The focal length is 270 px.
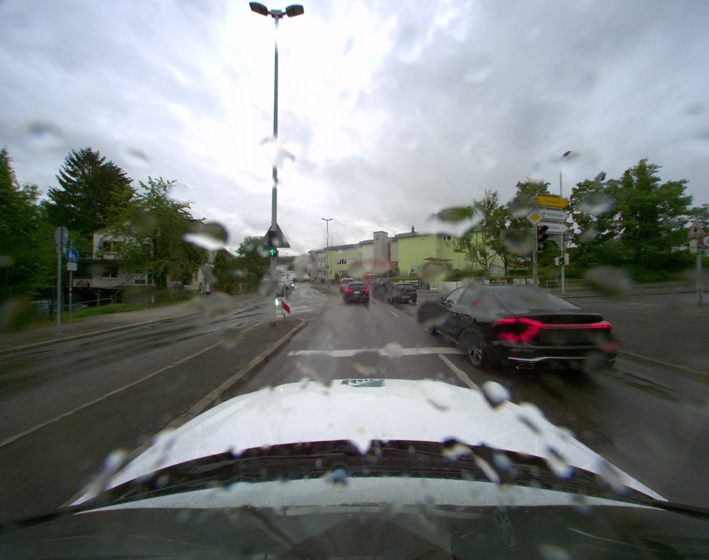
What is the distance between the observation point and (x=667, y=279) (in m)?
32.3

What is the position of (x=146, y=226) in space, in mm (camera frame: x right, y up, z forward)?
(-18681, 4517, 23264)

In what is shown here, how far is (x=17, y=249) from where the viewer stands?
916cm

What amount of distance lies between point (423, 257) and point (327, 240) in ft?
80.2

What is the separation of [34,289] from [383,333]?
12578 mm

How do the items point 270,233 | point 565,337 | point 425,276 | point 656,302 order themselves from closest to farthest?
point 565,337 → point 270,233 → point 656,302 → point 425,276

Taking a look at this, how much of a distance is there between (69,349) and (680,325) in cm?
1592

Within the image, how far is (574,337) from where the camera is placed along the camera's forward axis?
3.47 meters

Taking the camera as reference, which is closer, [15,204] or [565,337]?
[565,337]

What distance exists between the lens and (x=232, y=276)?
3107cm

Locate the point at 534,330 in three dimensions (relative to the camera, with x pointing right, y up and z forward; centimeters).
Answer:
(238, -69, 360)

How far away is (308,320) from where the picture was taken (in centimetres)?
994

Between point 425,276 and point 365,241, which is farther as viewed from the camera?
point 365,241

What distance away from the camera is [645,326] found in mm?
7125

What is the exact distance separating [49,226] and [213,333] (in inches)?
330

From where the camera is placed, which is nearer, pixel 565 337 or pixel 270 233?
pixel 565 337

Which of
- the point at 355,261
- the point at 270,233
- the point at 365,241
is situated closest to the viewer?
the point at 270,233

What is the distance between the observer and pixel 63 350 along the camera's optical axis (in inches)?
259

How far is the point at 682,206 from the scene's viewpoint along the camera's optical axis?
29.7 m

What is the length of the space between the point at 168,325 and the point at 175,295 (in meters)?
18.3

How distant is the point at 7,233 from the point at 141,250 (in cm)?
1635

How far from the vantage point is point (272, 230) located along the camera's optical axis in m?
8.14

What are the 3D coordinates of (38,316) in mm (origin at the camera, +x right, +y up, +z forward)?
(-11664, -1354, 9640)
